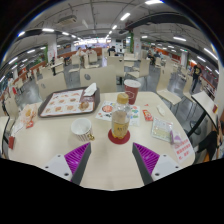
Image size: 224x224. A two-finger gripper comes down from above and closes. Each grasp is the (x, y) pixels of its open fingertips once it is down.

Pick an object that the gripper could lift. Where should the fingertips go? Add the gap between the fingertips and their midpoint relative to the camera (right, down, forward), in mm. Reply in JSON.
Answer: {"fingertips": [[168, 140], [182, 143]], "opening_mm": 90, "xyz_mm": [285, 138, 294]}

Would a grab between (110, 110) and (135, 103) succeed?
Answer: Yes

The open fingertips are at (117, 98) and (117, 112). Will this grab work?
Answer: Yes

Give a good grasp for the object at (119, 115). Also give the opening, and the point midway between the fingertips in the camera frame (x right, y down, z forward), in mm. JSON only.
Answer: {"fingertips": [[112, 107], [131, 103]], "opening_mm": 60, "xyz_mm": [27, -16, 237]}

